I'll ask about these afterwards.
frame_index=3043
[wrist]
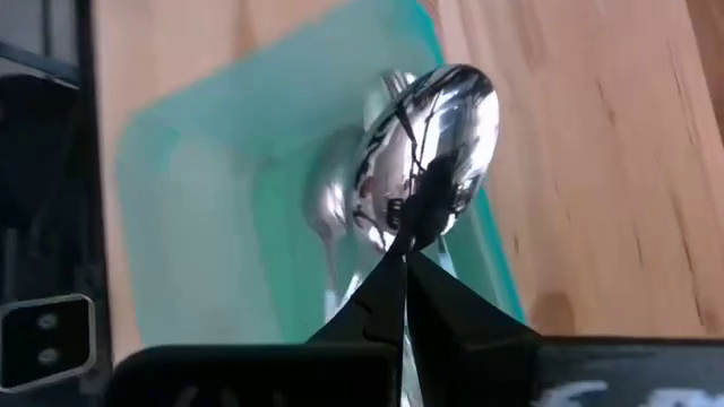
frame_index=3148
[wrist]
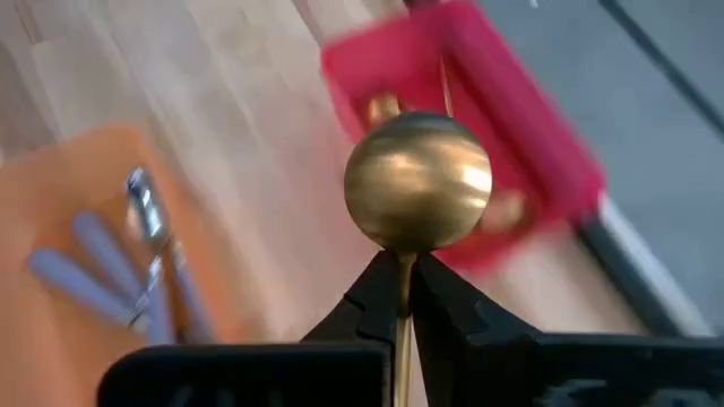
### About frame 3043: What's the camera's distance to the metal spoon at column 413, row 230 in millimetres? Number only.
117

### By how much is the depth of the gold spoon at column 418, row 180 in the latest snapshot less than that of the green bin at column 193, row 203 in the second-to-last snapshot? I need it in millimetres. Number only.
115

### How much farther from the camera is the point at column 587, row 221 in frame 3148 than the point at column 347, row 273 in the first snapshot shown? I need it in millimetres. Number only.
115

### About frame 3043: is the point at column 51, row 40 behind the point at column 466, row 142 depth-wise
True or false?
True.

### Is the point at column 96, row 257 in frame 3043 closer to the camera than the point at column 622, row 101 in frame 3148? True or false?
True.

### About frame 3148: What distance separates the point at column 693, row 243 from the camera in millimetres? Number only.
1094

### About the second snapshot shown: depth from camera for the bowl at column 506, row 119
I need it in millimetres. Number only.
295

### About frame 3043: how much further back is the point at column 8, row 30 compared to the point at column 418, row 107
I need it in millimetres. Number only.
152

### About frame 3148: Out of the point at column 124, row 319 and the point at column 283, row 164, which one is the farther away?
point at column 283, row 164

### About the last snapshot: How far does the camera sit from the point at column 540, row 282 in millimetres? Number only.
278

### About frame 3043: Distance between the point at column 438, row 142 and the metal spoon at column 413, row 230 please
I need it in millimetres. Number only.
29

